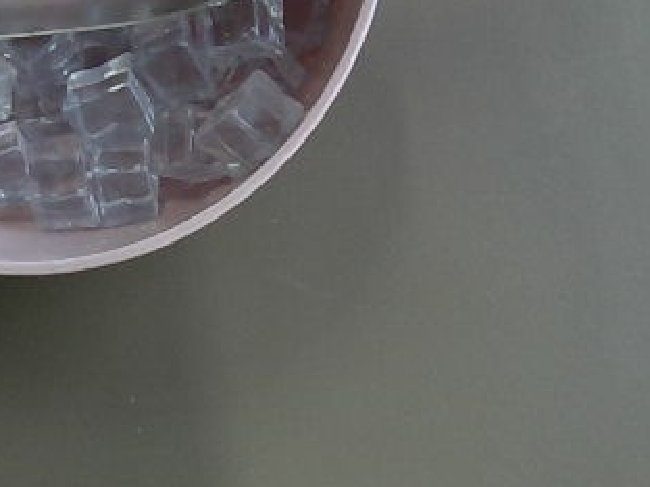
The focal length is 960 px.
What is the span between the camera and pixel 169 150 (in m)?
0.312

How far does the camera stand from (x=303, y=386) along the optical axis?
0.357 metres

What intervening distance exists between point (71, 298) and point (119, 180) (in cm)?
6.6

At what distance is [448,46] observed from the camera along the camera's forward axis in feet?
1.195

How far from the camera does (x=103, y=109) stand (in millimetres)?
308

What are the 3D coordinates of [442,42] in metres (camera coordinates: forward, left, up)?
(0.364, -0.043, 0.074)

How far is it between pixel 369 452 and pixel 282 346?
0.167 ft

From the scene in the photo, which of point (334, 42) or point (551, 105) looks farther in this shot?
point (551, 105)

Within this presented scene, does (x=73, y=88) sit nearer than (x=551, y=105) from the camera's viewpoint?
Yes

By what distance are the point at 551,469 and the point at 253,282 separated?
0.423ft

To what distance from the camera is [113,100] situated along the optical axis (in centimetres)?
30.6

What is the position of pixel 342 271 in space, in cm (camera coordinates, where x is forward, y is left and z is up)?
(36.0, -0.6, -1.1)

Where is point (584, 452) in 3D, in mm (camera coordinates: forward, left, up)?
(356, -94, -77)

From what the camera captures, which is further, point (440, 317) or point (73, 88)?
point (440, 317)

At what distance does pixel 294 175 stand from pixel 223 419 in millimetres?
95

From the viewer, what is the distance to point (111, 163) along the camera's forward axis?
1.032 ft

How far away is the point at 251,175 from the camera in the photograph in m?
0.278

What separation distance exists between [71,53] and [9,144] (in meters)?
0.037

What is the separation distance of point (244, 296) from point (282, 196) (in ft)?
0.131

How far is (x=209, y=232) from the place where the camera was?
0.360m

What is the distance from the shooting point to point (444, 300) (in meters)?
0.359
